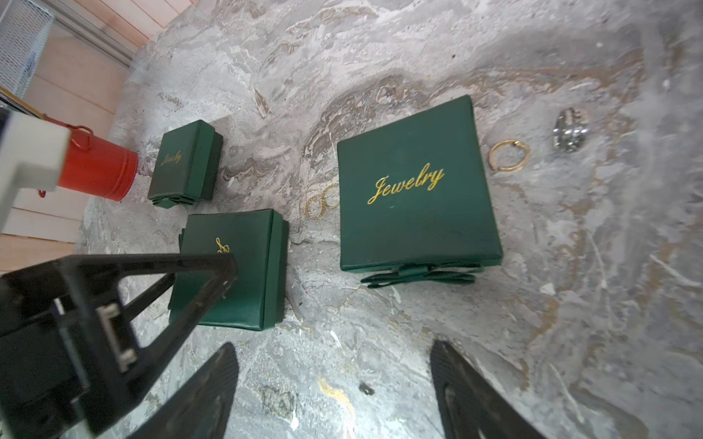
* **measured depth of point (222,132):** 12.6 in
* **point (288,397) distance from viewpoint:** 7.4 in
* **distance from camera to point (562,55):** 5.9 in
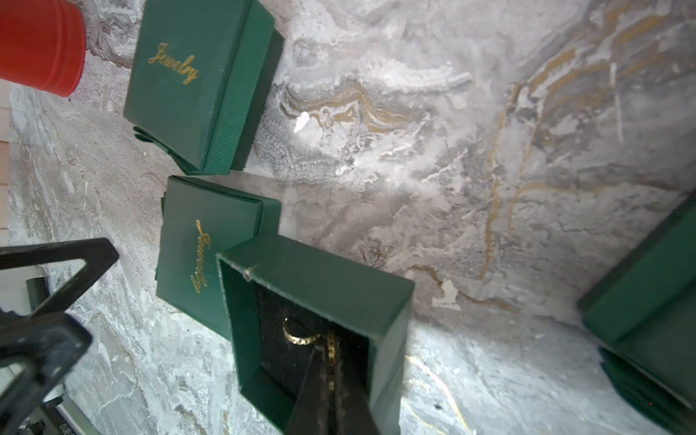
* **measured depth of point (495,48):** 4.2 in
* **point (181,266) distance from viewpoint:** 6.5 in
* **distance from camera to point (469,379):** 4.5 in
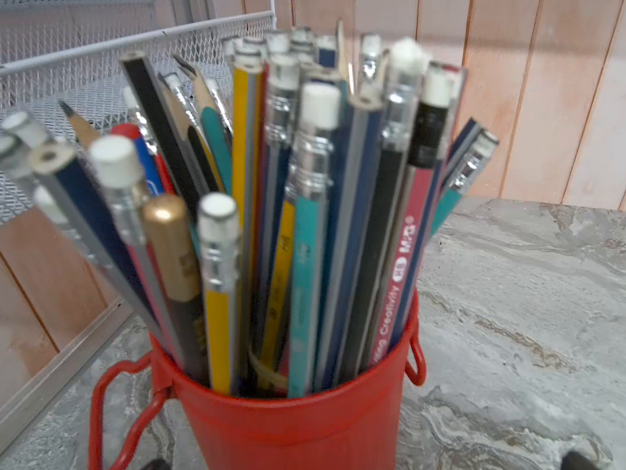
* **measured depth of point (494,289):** 11.6 in
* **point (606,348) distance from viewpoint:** 9.4 in
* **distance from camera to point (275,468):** 4.8 in
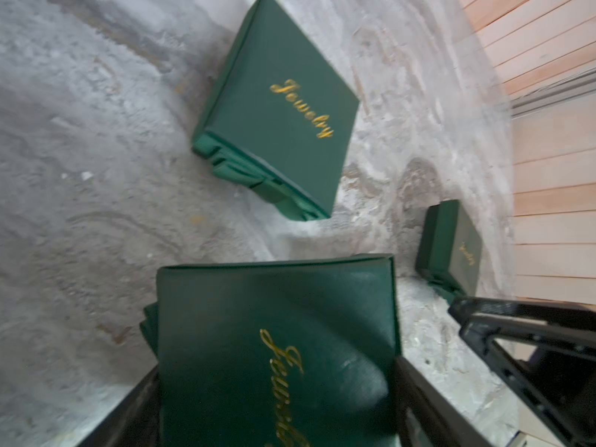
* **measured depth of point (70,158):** 3.9 in
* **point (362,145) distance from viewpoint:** 9.3 in
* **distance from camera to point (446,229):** 11.3 in
